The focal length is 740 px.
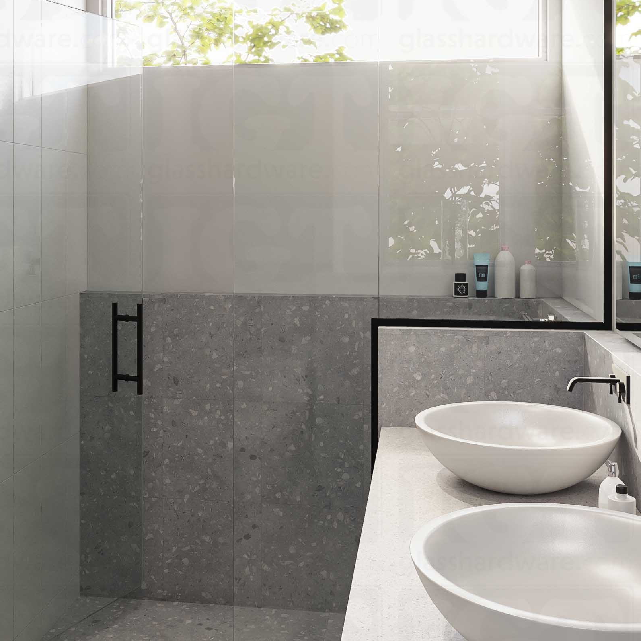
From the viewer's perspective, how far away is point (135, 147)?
2650mm

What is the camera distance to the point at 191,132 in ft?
9.51

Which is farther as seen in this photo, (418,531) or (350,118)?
(350,118)

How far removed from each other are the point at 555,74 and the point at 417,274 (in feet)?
2.26

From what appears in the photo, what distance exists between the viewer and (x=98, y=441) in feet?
8.56

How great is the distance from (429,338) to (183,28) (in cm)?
165

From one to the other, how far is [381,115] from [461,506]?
1.15 metres

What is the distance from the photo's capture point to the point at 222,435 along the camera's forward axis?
2.88 meters

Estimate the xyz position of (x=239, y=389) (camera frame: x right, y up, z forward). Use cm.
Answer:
(-25, -21, 223)

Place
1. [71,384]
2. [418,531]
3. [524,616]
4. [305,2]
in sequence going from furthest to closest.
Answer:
[71,384]
[305,2]
[418,531]
[524,616]

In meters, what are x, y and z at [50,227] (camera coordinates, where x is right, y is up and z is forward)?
(-0.91, 0.31, 2.45)

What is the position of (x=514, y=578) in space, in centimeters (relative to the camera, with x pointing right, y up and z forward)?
(31, -41, 118)

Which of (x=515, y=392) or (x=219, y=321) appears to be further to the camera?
(x=219, y=321)

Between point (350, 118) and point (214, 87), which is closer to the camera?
point (350, 118)

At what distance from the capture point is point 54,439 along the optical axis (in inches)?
97.5

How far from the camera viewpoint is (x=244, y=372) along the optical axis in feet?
7.30

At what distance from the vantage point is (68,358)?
2.54 metres

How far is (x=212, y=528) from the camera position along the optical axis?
2897mm

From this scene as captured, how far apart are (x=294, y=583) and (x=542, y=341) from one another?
1.05 m

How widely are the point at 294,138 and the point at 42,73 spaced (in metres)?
0.91

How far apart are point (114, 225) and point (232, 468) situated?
103 centimetres

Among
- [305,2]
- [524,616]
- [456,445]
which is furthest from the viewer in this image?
[305,2]

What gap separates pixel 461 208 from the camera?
2.14 m
